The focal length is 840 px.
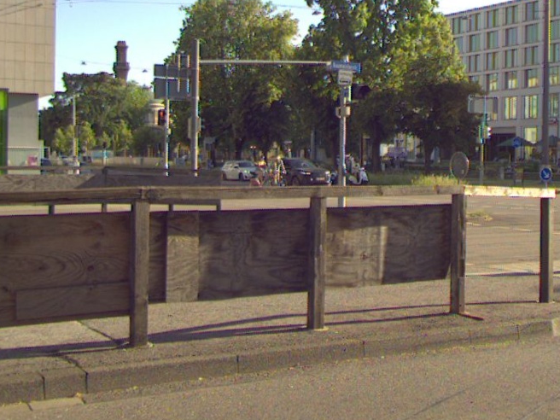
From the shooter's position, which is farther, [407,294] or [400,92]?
[400,92]

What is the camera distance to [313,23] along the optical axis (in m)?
71.1

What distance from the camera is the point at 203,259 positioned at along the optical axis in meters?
6.13

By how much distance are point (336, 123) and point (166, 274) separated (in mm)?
65446

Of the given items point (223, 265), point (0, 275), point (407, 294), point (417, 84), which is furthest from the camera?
point (417, 84)

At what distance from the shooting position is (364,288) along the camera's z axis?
8338 millimetres

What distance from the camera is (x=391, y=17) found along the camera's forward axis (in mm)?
65848

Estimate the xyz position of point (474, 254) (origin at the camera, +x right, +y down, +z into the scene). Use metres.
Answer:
(2.78, 0.61, 11.94)

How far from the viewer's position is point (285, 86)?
73897 millimetres

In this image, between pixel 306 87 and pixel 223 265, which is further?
pixel 306 87

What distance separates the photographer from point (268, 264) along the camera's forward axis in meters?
6.34

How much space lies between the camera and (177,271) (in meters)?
6.02

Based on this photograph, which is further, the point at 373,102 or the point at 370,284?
the point at 373,102

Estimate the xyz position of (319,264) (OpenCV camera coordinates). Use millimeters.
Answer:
(315, 407, 6640)

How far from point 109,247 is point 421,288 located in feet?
12.1

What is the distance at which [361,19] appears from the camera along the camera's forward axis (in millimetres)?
61726

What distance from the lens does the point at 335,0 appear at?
6442 cm

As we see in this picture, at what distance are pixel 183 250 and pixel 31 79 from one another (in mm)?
35056

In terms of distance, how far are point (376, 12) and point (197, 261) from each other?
6227 centimetres

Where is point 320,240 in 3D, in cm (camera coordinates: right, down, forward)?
(32, 22, 654)

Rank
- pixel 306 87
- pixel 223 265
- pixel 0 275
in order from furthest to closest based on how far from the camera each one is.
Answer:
pixel 306 87 > pixel 223 265 > pixel 0 275

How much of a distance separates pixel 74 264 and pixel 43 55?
35467 millimetres

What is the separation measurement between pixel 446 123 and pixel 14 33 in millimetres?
30435
